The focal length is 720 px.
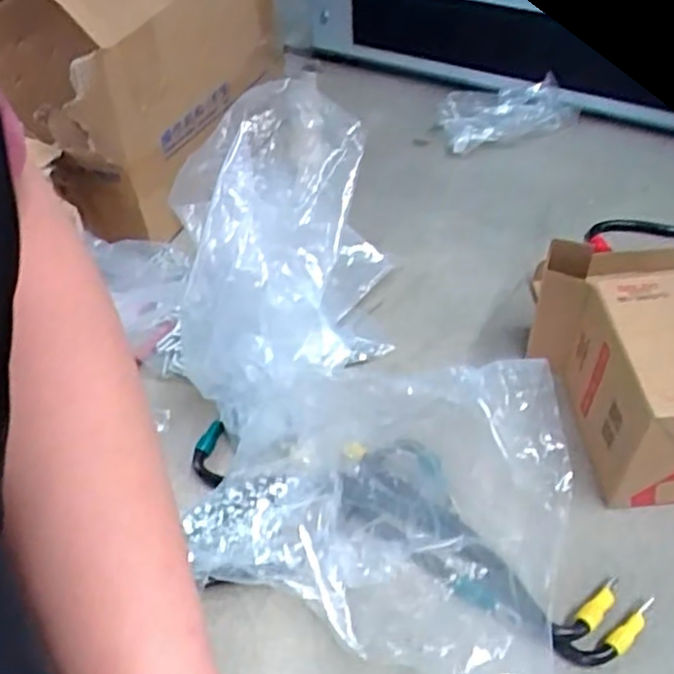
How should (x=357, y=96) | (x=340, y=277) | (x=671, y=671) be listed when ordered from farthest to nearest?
(x=357, y=96) > (x=340, y=277) > (x=671, y=671)

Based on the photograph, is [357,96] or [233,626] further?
[357,96]

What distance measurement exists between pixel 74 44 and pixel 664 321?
19.14 inches

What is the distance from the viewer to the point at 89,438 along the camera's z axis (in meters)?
0.290

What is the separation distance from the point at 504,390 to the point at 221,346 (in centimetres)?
20.7

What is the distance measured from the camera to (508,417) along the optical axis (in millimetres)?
377

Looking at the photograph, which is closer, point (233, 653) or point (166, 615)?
point (166, 615)

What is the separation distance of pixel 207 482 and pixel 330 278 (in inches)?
8.07

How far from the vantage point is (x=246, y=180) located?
0.500m

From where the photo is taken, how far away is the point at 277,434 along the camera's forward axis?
1.737 feet

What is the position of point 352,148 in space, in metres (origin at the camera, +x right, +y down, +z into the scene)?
(0.011, -0.135, 0.516)

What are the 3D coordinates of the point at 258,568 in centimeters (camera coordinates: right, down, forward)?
(-5.1, 15.1, 46.9)

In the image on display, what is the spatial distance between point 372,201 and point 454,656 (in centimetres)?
47.9

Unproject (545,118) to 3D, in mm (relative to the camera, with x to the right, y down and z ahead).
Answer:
(237, -248, 818)

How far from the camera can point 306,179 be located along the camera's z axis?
51.1 cm

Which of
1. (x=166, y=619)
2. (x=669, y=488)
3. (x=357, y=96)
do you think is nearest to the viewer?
(x=166, y=619)

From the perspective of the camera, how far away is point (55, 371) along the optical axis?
289mm

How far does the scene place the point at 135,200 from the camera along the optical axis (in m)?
0.687

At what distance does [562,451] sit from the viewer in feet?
1.155

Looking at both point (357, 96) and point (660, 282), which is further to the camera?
point (357, 96)

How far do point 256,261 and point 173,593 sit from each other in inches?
9.21

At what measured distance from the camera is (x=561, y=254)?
1.745 ft

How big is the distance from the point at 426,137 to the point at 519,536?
19.70 inches
